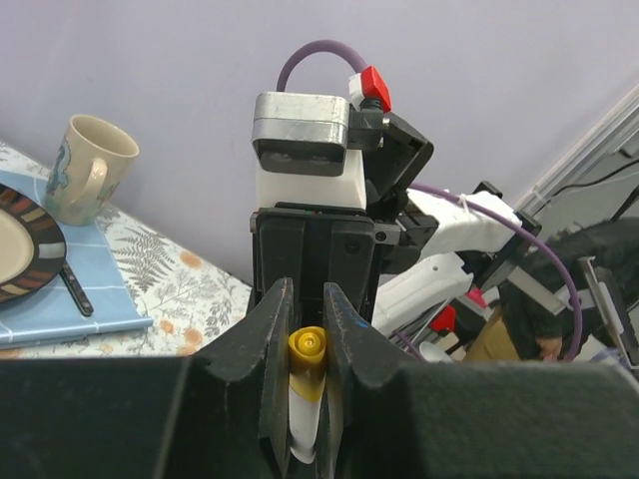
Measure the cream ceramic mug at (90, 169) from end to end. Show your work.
Actual size ≈ 15.8 cm
Endpoints: (70, 224), (109, 123)
Size in the image = √((109 - 70)² + (224 - 123)²) = 108 px
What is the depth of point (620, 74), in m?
0.617
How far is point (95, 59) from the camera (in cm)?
60.9
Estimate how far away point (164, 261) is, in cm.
63.9
